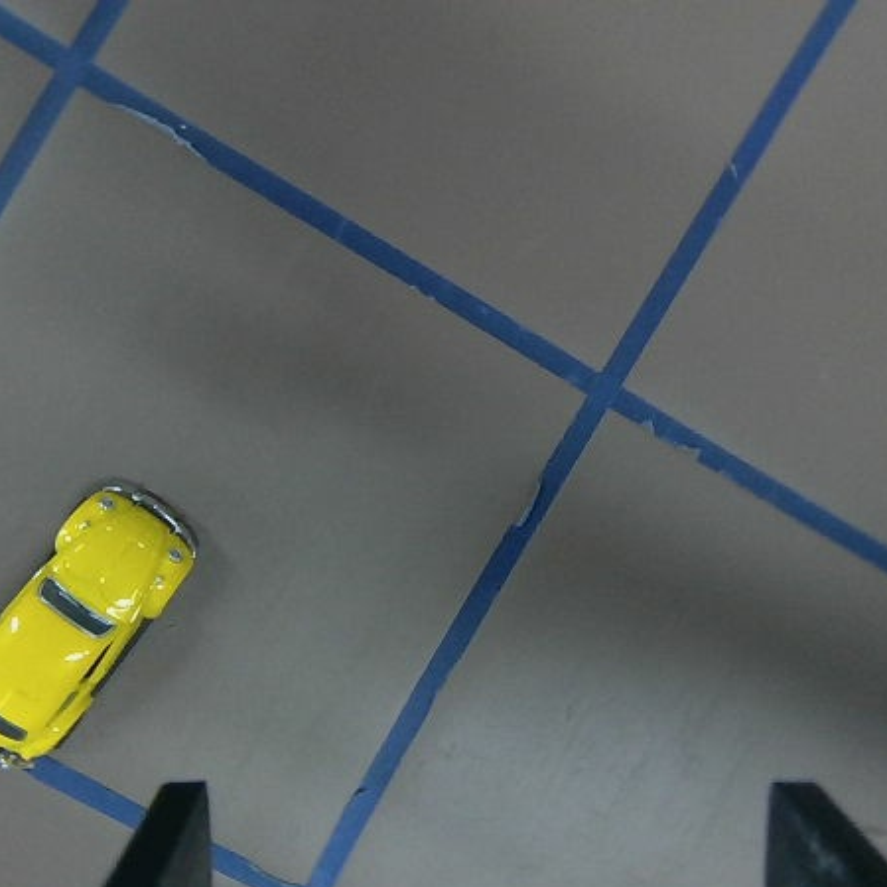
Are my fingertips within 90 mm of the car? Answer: No
